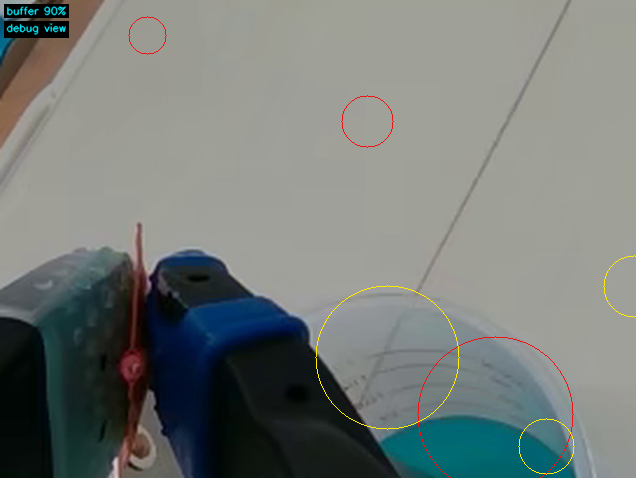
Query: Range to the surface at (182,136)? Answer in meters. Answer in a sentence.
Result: The surface at (182,136) sits 0.414 m from the camera.
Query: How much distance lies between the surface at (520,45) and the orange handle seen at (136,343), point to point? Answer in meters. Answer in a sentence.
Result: The Euclidean distance from the surface at (520,45) to the orange handle seen at (136,343) measures 0.255 m.
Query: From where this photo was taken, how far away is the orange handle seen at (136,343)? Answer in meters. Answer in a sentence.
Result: The distance from the camera to the orange handle seen at (136,343) comes out to 0.125 m.
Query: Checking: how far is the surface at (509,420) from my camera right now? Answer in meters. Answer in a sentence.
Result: The camera sees the surface at (509,420) at a depth of 0.234 m.
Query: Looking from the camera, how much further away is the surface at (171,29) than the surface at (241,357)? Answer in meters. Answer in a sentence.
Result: The additional distance from the camera to the surface at (171,29), beyond the surface at (241,357), is 0.359 m.
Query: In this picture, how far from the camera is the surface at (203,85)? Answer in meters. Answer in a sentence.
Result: The camera depth at the surface at (203,85) is 0.425 m.
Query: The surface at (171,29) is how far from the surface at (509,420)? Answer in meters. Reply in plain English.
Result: Straight-line distance, the surface at (509,420) to the surface at (171,29): 0.297 m.
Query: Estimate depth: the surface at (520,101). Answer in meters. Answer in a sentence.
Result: The camera depth at the surface at (520,101) is 0.331 m.
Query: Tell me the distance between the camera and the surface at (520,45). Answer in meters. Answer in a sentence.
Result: The range from the camera to the surface at (520,45) is 0.344 m.
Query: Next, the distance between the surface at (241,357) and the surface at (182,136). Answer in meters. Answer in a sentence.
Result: A string stretched from the surface at (241,357) to the surface at (182,136) would measure 0.325 m.
